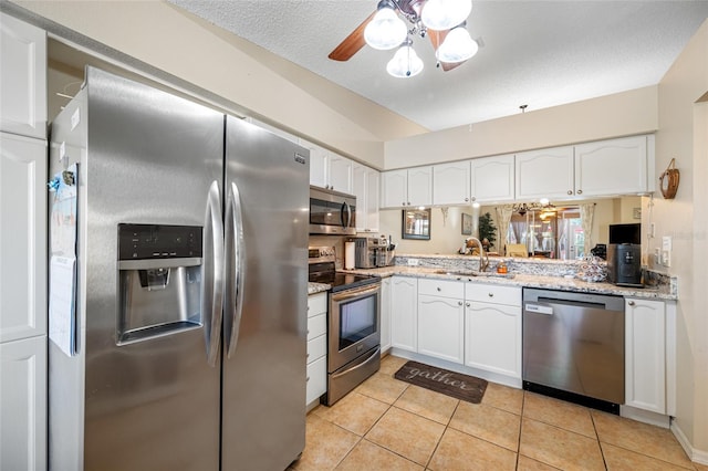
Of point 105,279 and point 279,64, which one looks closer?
point 105,279

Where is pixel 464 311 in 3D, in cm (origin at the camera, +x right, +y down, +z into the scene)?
(101, 70, 269)

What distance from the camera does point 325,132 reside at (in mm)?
2686

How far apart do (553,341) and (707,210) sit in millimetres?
1244

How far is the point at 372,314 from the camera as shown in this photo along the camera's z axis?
8.93ft

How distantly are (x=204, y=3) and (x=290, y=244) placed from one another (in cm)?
163

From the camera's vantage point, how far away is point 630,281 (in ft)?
7.22

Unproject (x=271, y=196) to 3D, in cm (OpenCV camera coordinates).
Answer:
(-40, -19, 142)

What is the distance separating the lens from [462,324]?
2688 millimetres

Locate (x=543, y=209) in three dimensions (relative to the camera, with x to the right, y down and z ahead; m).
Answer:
(3.36, -0.46, 5.18)

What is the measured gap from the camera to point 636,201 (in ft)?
11.3

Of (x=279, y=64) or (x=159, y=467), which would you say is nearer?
(x=159, y=467)

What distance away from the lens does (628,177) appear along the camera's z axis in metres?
2.33

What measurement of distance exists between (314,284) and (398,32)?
1.63 metres

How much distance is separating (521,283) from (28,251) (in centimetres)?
297

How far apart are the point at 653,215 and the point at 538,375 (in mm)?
1538

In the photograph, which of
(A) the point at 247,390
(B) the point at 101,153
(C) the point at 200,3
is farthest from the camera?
(C) the point at 200,3

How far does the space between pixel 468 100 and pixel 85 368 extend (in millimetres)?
3567

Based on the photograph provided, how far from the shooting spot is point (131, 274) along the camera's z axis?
102cm

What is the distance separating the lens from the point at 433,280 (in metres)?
2.85

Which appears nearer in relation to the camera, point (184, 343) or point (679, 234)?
point (184, 343)

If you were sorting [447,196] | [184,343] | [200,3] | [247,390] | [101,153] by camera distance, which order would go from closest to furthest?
[101,153]
[184,343]
[247,390]
[200,3]
[447,196]

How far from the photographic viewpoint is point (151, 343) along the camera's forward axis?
101cm
